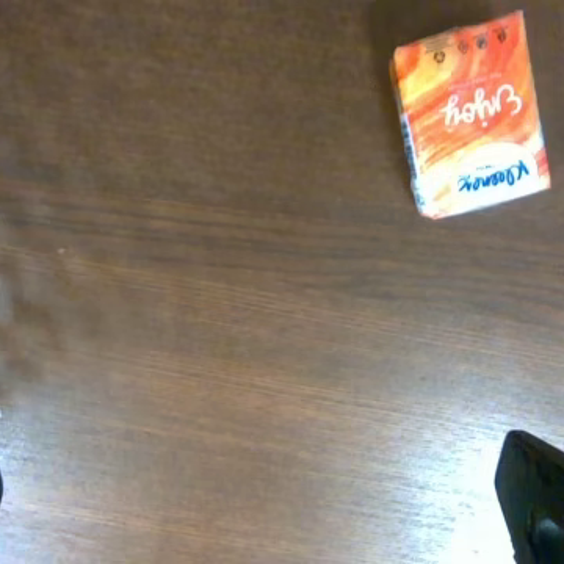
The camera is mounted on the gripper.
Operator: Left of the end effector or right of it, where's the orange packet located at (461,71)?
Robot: right
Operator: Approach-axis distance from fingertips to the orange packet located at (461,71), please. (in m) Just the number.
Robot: 0.16
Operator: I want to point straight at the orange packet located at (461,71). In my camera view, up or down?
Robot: up
